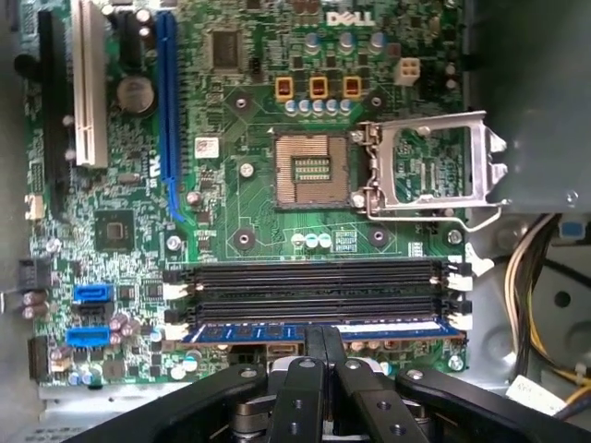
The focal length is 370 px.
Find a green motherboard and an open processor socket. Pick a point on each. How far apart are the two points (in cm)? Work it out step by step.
Green motherboard: pixel (250, 211), depth: about 20.3 cm
Open processor socket: pixel (313, 172), depth: about 20.3 cm
Gap in the image plane: about 4.1 cm
Depth gap = 20.3 - 20.3 = 0.0 cm
Distance = sqrt(gap in the image plane^2 + depth gap^2) = sqrt(4.1^2 + 0.0^2) = 4.1 cm
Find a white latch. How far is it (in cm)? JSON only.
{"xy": [459, 322], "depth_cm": 18.8}
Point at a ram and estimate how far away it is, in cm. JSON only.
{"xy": [292, 332], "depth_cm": 18.8}
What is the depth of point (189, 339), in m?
0.189
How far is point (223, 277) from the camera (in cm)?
19.8
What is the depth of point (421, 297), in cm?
20.1
